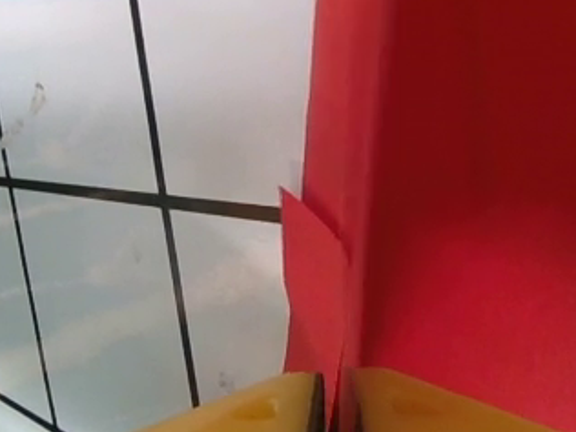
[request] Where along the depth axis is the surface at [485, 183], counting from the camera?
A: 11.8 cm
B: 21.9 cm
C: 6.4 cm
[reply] A: 11.8 cm
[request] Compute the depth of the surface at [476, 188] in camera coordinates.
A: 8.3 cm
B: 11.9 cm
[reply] B: 11.9 cm
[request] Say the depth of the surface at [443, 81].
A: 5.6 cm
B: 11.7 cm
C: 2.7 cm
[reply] B: 11.7 cm
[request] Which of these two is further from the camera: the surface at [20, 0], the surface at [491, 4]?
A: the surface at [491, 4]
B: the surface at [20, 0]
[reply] B: the surface at [20, 0]
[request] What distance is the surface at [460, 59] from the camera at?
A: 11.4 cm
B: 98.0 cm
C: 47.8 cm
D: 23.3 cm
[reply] A: 11.4 cm
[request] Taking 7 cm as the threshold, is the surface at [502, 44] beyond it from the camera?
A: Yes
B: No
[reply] A: Yes
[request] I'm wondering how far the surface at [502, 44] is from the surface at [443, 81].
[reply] 1.2 cm
